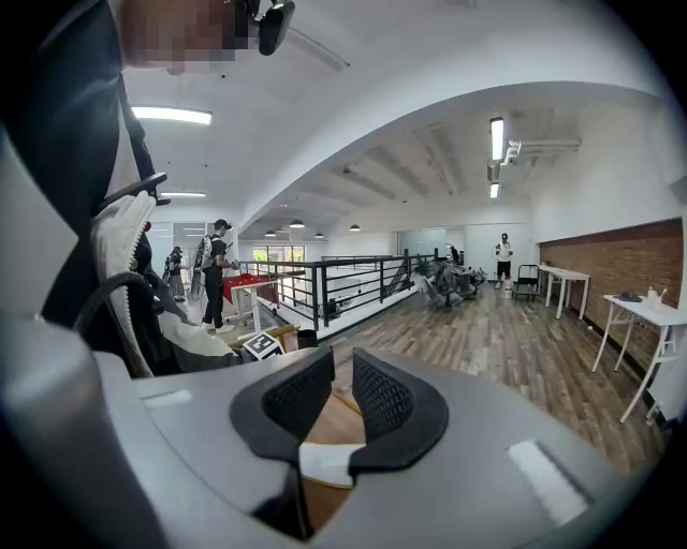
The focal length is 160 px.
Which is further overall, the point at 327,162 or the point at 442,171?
the point at 442,171

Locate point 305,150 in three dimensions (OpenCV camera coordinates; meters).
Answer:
(-0.530, -1.587, 1.884)

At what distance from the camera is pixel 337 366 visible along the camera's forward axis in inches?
57.58

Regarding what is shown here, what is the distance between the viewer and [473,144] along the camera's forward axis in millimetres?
2302

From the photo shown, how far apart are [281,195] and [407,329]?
9.585 feet

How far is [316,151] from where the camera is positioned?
66.72 inches

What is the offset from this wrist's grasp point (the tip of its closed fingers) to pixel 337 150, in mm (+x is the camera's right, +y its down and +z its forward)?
(-62, -1232, 1316)

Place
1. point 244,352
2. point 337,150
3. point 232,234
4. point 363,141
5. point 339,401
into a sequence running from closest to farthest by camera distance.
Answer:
1. point 244,352
2. point 339,401
3. point 363,141
4. point 337,150
5. point 232,234

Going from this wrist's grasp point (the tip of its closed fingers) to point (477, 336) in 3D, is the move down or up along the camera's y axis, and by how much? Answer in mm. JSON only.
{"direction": "down", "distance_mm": 856}

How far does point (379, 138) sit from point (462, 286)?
334.0cm

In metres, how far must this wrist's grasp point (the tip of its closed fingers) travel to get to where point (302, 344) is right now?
1.714

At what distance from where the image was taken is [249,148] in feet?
9.673

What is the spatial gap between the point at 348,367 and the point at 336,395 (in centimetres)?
119.5

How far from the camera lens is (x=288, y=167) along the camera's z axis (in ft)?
7.369

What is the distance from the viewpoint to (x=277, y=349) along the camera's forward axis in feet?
1.097

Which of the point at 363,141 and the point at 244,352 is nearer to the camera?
the point at 244,352

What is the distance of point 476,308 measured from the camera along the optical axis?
8.552 feet

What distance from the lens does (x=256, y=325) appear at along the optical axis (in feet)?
6.397

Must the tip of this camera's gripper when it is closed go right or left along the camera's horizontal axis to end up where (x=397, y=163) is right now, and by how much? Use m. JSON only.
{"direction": "right", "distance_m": 1.422}

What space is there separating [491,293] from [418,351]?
3.581 m

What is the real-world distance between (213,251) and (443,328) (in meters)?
3.443

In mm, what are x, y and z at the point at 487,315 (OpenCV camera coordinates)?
(2479, 840, 2189)

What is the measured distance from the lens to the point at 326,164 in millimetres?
1663

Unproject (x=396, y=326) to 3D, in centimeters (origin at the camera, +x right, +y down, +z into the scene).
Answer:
(78.6, 89.4, 229.0)

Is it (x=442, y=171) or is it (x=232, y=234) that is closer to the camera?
(x=442, y=171)

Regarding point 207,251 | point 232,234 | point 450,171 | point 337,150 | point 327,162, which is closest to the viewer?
point 337,150

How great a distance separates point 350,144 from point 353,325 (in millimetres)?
2282
